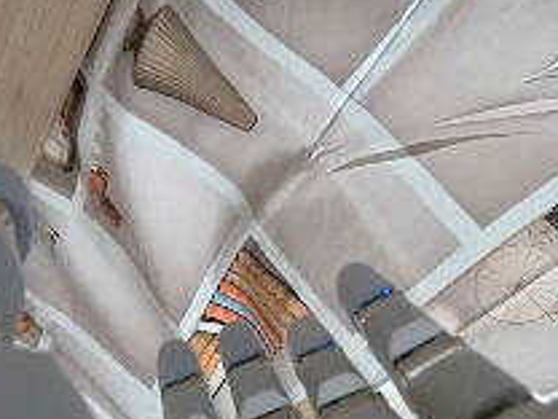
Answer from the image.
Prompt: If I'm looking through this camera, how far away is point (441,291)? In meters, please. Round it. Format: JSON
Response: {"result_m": 0.53}

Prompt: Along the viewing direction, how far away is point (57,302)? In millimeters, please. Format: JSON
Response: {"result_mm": 818}

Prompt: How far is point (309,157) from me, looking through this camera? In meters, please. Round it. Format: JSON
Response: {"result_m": 0.55}

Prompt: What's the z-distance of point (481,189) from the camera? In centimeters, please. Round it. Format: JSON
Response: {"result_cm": 49}

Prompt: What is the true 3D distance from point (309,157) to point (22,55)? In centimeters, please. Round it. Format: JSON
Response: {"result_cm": 25}

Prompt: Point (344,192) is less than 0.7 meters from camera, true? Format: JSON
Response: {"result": true}

